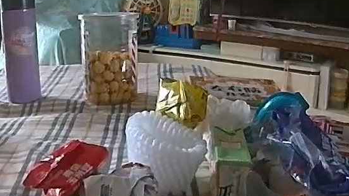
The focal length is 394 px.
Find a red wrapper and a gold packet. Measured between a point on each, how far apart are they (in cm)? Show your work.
Red wrapper: pixel (65, 174), depth ≈ 32.7 cm
Gold packet: pixel (182, 103), depth ≈ 38.7 cm
Gap across the image ≈ 12.4 cm
Depth gap = 38.7 - 32.7 = 6.0 cm
Total distance = √(gap across the image² + depth gap²) = √(12.4² + 6.0²) = 13.8 cm
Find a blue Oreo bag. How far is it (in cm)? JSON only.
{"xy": [312, 160], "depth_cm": 29.3}
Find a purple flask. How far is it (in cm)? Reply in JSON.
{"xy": [20, 49], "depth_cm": 64.6}
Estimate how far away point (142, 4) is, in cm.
229.6
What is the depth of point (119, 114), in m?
0.609
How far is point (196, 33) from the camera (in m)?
2.075
